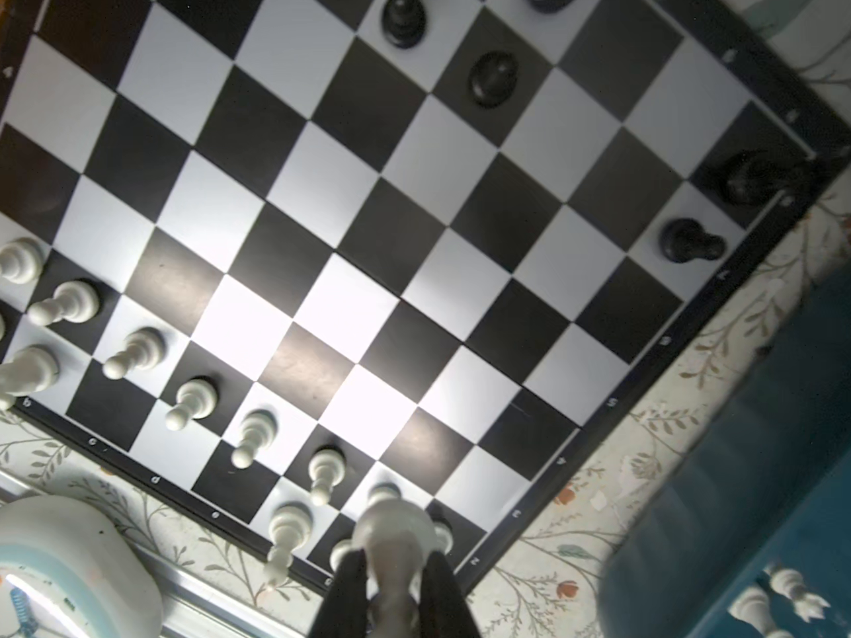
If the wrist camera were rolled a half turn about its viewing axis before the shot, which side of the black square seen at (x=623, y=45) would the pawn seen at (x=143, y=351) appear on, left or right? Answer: Right.
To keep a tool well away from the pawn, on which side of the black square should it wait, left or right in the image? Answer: Right.
